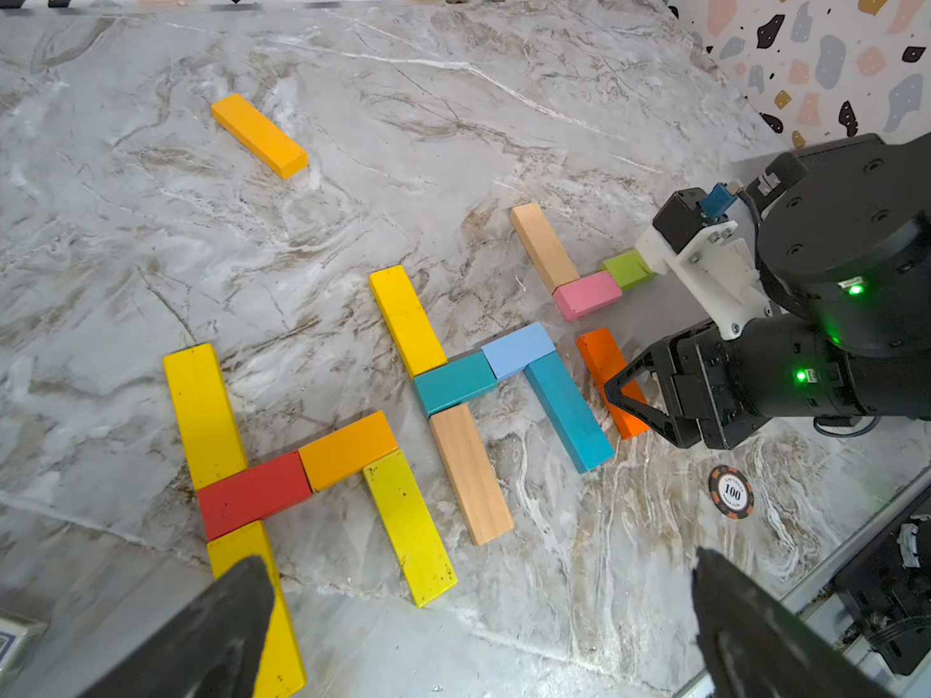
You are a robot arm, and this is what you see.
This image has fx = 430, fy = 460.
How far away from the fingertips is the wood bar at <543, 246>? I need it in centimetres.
34.1
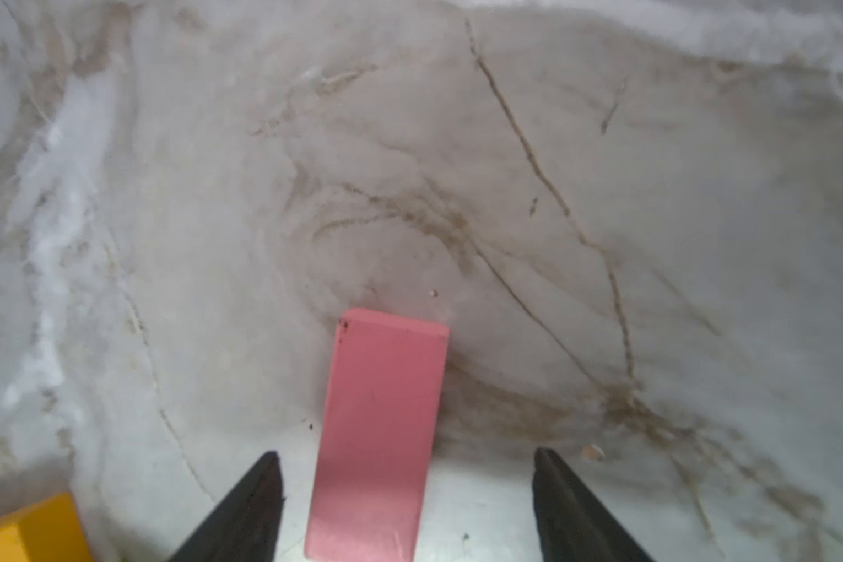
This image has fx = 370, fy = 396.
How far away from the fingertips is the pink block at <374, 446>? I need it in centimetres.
1.2
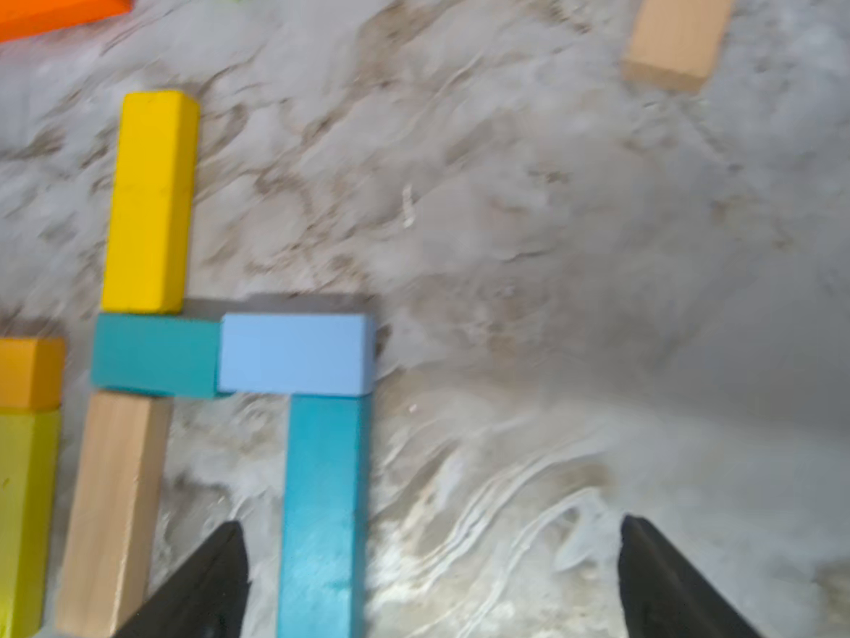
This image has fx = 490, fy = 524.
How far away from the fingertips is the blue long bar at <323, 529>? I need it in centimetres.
10.3
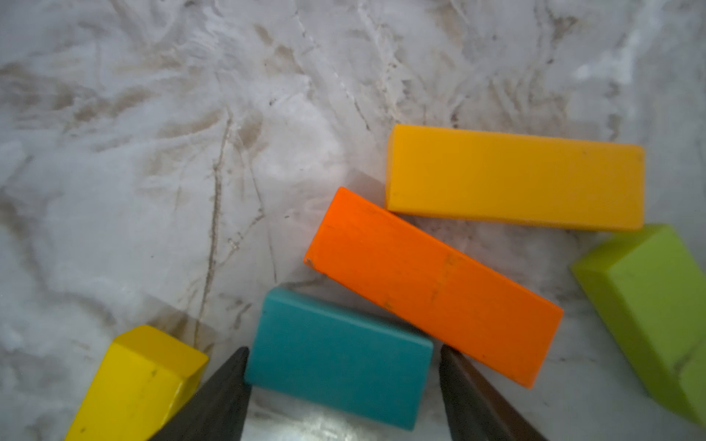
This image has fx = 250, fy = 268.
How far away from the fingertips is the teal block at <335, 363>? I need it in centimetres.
1.4
